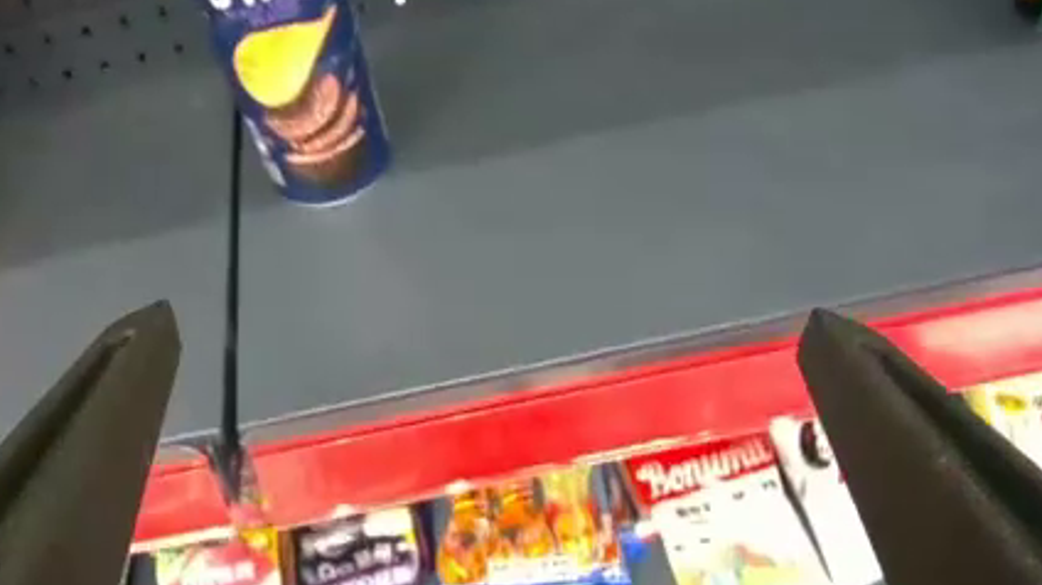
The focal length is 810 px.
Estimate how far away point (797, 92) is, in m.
0.397
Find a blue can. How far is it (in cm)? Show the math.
Position in the image: (276, 50)
Endpoints: (226, 66), (357, 35)
Apparent size = √((357 − 226)² + (66 − 35)²) = 135 px
Actual size ≈ 5.9 cm
Distance from the camera = focal length × actual size / apparent size = 810 × 5.9 / 135 = 35.4 cm
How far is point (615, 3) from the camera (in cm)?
46.6
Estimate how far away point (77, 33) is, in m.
0.484
